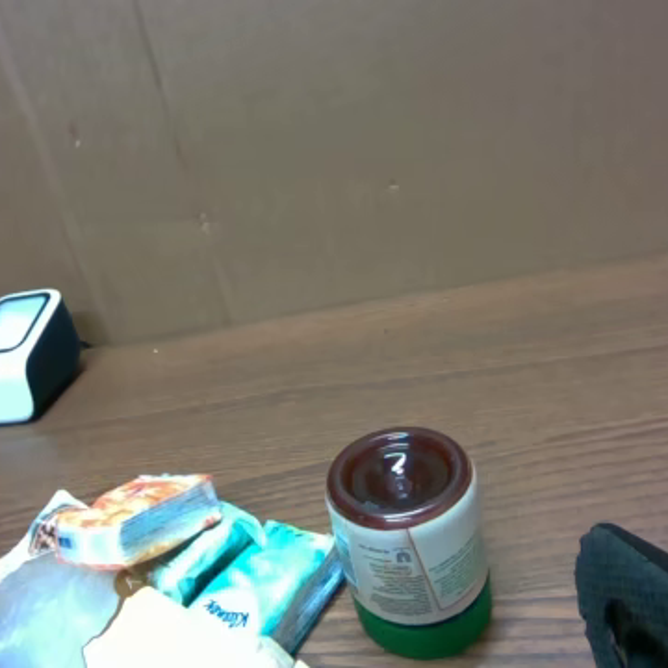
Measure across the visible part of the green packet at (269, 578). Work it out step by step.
Physical size ≈ 4.9 cm
Edges: (237, 557), (321, 612)
Size in the image = √((321 − 237)² + (612 − 557)²) = 100 px
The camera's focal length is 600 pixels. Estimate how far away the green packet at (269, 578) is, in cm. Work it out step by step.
Distance from the camera = focal length × physical size / size in the image = 600 × 4.9 / 100 = 29.4 cm
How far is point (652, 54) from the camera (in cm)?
49.6
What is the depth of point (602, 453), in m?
0.353
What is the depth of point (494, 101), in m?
0.526
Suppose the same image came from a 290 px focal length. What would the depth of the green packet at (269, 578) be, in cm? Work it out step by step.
Distance from the camera = focal length × physical size / size in the image = 290 × 4.9 / 100 = 14.2 cm
